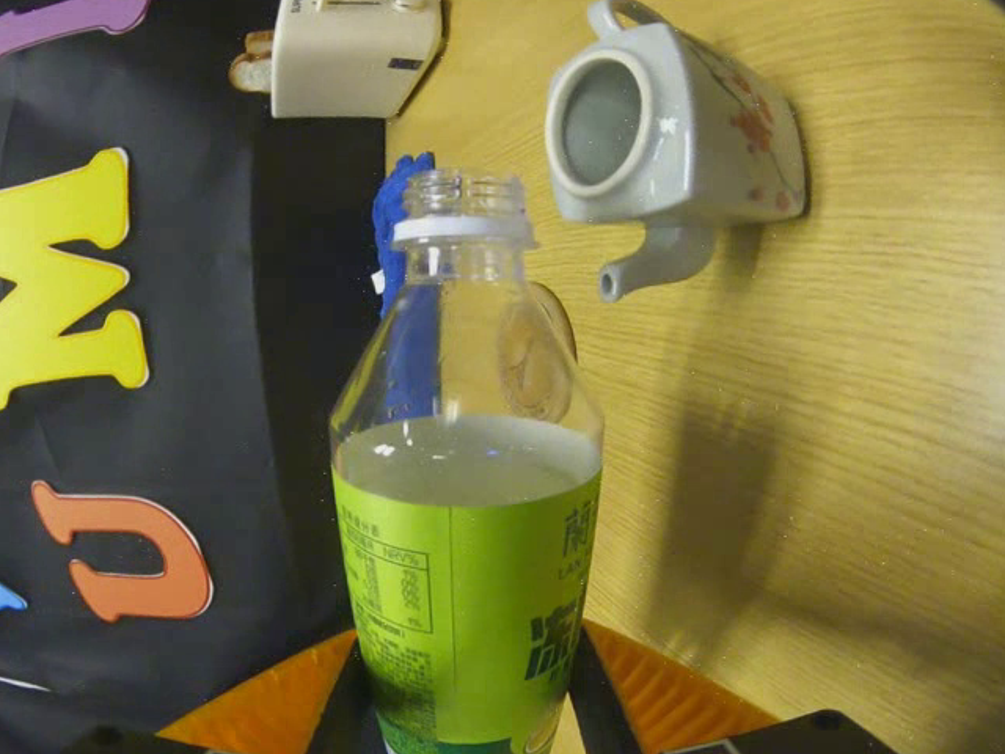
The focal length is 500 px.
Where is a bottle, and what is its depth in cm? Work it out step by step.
Position in the image: (465, 421)
Edges: (333, 486), (599, 486)
Apparent span = 599 − 333 = 266 px
Actual span ≈ 5.2 cm
Depth = focal length × actual span / apparent span = 500 × 5.2 / 266 = 9.8 cm
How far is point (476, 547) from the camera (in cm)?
8.8
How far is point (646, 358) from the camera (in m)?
0.197
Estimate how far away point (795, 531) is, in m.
0.133
